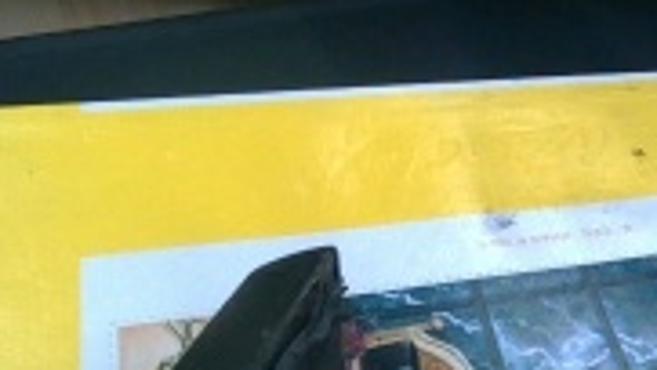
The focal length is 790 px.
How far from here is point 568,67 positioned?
8.72 inches

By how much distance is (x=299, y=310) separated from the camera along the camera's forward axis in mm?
87

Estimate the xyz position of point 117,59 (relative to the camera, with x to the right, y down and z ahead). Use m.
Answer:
(-0.050, -0.030, 0.213)

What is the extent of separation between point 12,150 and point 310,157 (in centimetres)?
5.8

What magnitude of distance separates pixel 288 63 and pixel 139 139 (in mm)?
53

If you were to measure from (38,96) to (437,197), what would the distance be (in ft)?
0.321

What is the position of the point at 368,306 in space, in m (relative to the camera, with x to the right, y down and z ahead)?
(0.008, 0.023, 0.153)

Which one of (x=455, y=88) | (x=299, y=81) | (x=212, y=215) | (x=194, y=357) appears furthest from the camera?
(x=299, y=81)

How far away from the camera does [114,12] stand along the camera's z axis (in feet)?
0.922

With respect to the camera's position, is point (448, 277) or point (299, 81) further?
point (299, 81)

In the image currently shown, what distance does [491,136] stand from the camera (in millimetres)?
182

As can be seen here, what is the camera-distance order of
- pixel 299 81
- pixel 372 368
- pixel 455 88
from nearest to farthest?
pixel 372 368
pixel 455 88
pixel 299 81

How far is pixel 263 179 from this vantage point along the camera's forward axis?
171 millimetres

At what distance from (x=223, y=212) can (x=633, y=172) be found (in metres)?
0.092

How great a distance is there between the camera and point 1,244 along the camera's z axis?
0.161m

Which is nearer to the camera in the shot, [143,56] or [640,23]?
[143,56]

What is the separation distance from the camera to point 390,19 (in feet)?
0.753

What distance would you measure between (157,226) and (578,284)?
0.085 metres

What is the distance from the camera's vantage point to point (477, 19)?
0.232 m

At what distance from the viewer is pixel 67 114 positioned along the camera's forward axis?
18.0cm

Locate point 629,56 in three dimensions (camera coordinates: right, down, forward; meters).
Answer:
(0.090, -0.039, 0.226)

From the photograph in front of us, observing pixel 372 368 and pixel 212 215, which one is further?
pixel 212 215

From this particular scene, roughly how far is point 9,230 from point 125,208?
0.067ft
